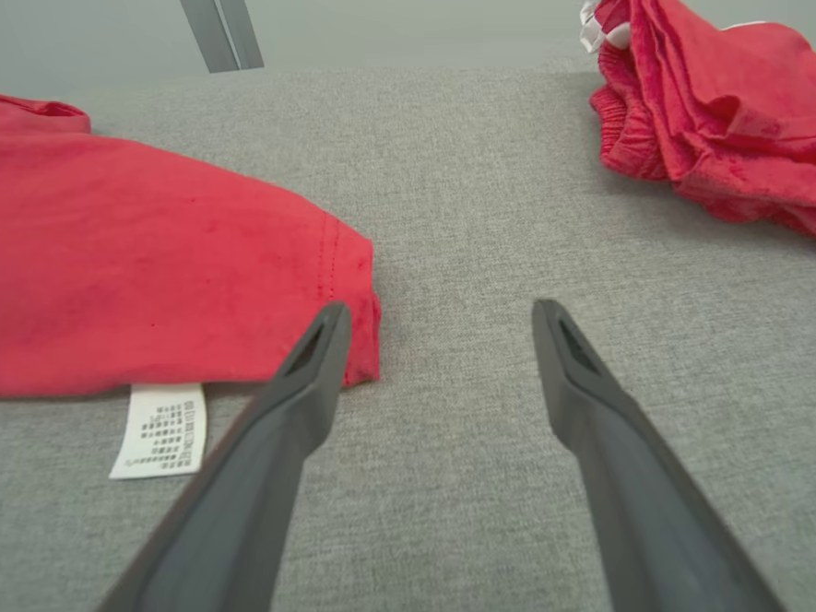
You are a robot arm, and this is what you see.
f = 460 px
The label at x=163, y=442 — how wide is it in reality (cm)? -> Width-wise, the label at x=163, y=442 comes in at 2.6 cm.
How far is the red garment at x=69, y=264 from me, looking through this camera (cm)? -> From where the picture was taken, the red garment at x=69, y=264 is about 15.5 cm away.
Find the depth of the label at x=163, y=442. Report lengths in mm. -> The camera is separated from the label at x=163, y=442 by 137 mm.
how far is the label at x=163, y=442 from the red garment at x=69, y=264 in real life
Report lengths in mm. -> The direct distance between the red garment at x=69, y=264 and the label at x=163, y=442 works out to 73 mm.
